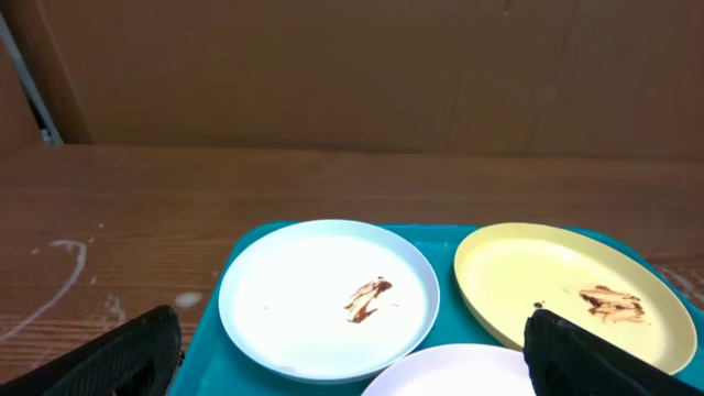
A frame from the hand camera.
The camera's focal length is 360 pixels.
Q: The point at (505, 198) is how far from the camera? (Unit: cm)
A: around 49.5 cm
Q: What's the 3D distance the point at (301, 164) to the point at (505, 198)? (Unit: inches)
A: around 12.2 in
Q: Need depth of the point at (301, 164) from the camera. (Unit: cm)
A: around 57.7 cm
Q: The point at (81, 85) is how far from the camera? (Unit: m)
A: around 0.614 m
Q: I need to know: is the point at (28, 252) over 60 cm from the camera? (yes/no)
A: no
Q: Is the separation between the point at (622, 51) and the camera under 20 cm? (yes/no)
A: no
